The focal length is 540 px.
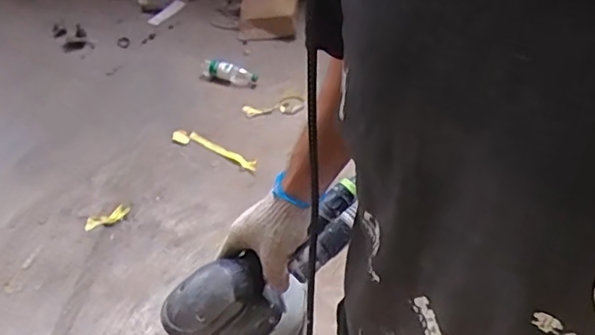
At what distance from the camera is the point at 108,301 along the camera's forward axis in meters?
1.235

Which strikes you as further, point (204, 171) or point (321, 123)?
point (204, 171)

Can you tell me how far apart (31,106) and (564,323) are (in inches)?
68.59

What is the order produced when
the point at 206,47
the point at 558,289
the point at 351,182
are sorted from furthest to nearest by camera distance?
the point at 206,47
the point at 351,182
the point at 558,289

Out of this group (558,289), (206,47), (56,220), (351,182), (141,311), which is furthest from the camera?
(206,47)

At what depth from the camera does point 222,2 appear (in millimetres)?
1745

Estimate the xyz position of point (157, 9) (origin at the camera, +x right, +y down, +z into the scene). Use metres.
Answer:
(-0.452, -0.508, 1.748)

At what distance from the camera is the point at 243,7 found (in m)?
1.699

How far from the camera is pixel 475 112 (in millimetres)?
211

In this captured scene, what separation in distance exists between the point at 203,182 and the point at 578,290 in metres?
1.292

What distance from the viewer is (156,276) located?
4.154 ft

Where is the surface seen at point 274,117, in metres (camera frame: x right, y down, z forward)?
(-0.066, -0.143, 1.546)

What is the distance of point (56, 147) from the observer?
1489mm

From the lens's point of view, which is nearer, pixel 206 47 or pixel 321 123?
pixel 321 123

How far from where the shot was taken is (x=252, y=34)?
170.6 centimetres

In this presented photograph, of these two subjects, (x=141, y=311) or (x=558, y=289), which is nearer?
(x=558, y=289)

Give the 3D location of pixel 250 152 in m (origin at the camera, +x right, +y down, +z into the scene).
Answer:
(-0.129, -0.040, 1.490)

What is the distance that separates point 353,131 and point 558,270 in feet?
0.421

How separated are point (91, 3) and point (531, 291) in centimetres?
186.2

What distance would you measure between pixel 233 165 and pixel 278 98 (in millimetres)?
261

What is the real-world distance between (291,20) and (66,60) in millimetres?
690

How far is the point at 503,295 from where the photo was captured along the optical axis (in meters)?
0.221

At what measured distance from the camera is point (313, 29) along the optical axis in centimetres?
47.2
